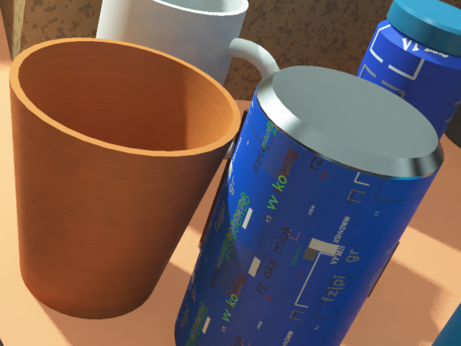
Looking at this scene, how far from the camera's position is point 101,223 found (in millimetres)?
223

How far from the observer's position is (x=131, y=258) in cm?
24.0

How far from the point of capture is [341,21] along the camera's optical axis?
0.463m

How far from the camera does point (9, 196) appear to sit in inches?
12.19

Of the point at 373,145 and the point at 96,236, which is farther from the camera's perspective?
the point at 96,236

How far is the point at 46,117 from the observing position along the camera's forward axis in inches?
8.05

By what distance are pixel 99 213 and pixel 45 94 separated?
2.59 inches

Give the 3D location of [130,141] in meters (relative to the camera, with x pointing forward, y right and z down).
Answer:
(0.288, -0.046, -0.014)

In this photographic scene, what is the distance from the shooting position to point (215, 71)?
327 mm

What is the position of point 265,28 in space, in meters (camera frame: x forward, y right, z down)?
(0.444, 0.025, -0.102)

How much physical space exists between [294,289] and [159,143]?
107mm

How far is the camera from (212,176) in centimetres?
23.8

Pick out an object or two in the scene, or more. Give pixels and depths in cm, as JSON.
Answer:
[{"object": "can", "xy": [307, 211], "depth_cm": 19.3}]

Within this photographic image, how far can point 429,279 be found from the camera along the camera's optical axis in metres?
0.354

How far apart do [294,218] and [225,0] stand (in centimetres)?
19.2

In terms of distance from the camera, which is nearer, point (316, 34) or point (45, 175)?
point (45, 175)

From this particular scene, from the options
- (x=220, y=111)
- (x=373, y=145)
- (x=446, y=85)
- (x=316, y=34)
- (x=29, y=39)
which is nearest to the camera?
(x=373, y=145)
